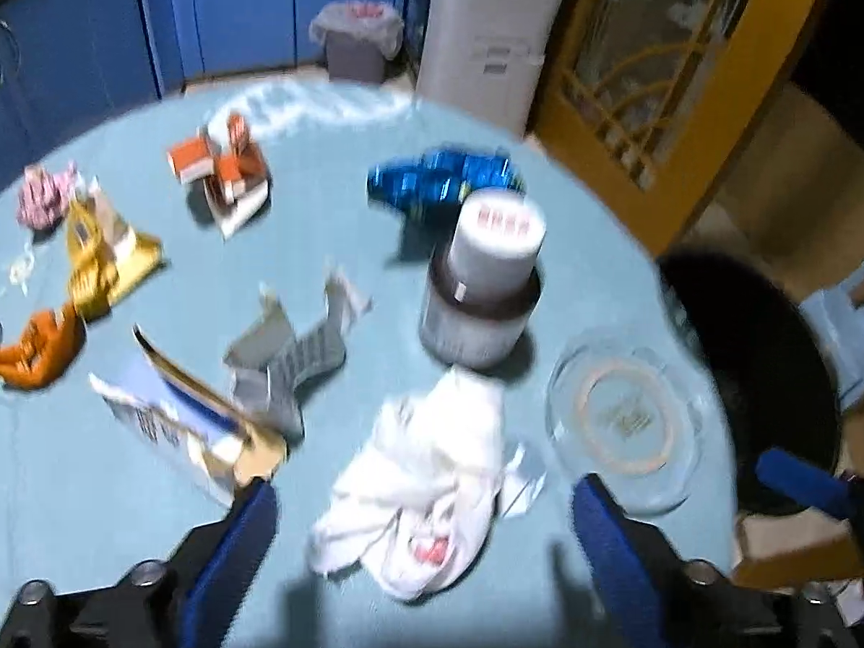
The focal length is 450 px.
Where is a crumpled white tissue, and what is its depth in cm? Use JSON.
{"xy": [427, 485], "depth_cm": 14.1}
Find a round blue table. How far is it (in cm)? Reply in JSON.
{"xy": [66, 507], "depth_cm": 13.7}
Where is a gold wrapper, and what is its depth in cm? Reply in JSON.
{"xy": [102, 261], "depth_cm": 18.7}
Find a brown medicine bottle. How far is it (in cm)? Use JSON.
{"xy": [485, 283], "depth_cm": 14.8}
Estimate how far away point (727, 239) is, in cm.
118.7
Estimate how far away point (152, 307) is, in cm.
18.7
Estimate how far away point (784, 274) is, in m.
1.148
